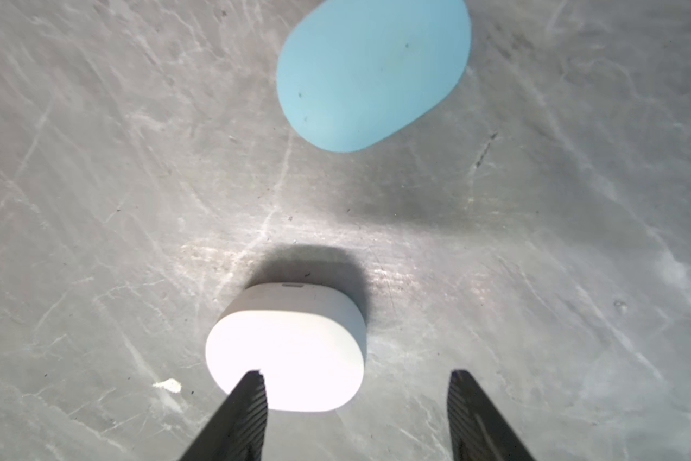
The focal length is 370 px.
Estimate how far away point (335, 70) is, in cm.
10.7
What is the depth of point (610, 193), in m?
0.132
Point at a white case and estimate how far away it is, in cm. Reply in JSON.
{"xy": [293, 355], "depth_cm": 13.3}
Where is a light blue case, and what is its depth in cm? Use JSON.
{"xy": [372, 54], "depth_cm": 10.5}
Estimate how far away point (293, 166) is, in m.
0.141
